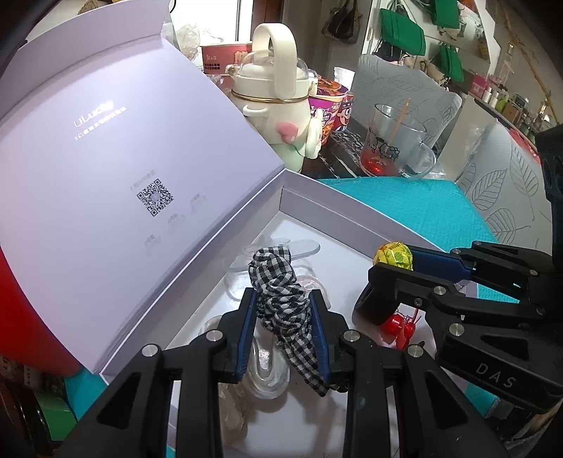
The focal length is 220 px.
the point at (104, 251) observed depth:
0.09 metres
estimated depth of the point at (197, 109):
0.14 metres
the point at (301, 109) depth (from camera):
0.19 metres
3D distance between the point at (104, 251) and the point at (280, 413):
0.16 metres
dist the point at (197, 109) to the point at (130, 245):
0.12 metres
farther one between the point at (331, 348) and the point at (280, 413):
the point at (280, 413)
the point at (331, 348)–the point at (168, 231) distance:
0.11 metres
